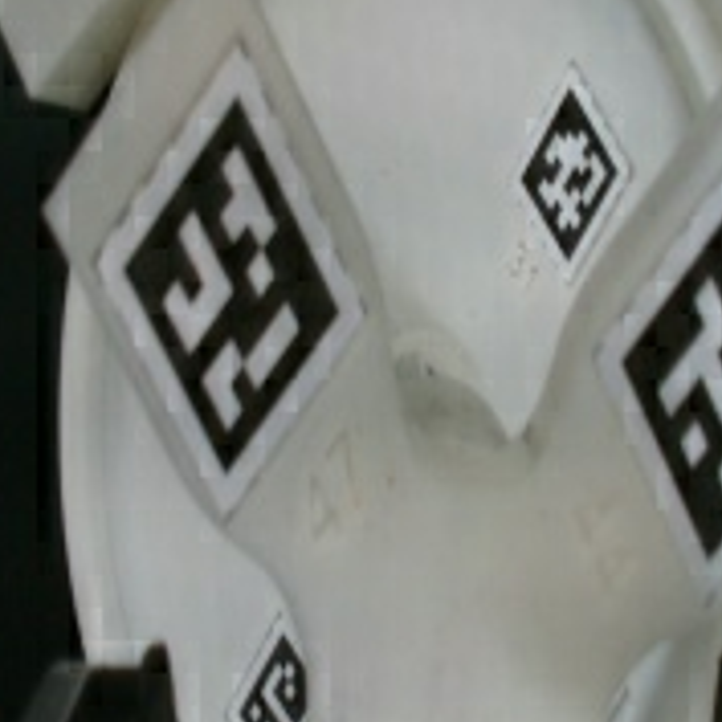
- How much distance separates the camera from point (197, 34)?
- 7.7 cm
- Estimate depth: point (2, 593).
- 20.6 cm
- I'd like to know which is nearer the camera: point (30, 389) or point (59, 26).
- point (59, 26)
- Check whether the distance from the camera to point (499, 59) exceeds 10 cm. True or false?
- true
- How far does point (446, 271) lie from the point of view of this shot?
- 18.9 cm
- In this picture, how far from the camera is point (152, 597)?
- 20.0 cm
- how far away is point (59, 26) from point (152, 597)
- 9.5 cm
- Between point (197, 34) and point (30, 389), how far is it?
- 14.9 cm
